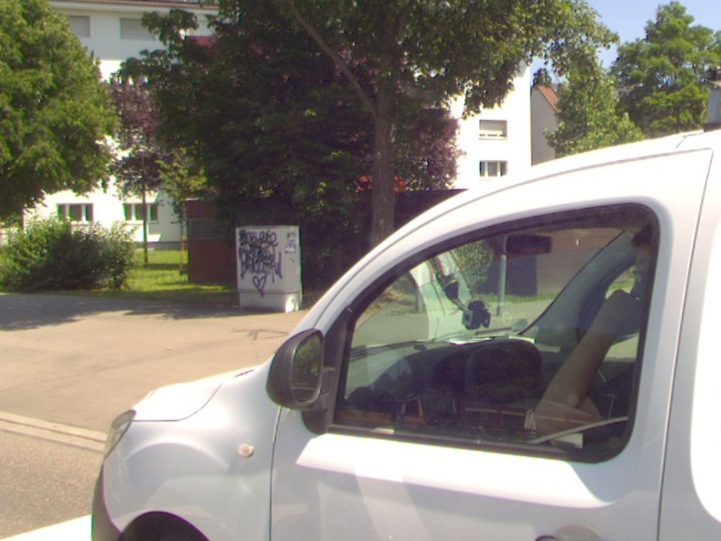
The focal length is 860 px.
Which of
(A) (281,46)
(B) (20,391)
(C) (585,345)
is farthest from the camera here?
(A) (281,46)

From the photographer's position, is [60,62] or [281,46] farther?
[60,62]

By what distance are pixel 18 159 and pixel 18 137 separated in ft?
2.72

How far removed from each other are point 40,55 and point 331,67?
18.0 m

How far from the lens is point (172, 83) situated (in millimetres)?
17587

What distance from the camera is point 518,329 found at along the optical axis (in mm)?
3636

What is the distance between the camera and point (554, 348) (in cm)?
353

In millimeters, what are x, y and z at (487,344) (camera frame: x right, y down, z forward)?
(524, 290, 3480)

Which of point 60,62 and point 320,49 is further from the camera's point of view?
point 60,62

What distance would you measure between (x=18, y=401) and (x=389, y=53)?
960 centimetres

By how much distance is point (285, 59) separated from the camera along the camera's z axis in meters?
15.9

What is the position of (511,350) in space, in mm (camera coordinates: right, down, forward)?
(645, 322, 3585)

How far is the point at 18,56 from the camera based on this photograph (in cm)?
3085

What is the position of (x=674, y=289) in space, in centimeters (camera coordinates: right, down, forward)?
(65, 4, 172)

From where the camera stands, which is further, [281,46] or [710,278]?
[281,46]

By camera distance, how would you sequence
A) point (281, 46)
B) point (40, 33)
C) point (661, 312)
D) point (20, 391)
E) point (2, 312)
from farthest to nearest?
point (40, 33) > point (281, 46) > point (2, 312) > point (20, 391) > point (661, 312)

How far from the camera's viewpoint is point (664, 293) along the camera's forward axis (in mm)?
1656

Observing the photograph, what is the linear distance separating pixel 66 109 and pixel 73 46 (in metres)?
2.41

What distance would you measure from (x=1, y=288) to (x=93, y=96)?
1333 cm

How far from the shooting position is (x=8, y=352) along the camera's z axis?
1137 cm

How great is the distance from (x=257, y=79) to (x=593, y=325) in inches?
527

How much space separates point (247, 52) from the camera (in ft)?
57.7

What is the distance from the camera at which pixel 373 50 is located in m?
16.1
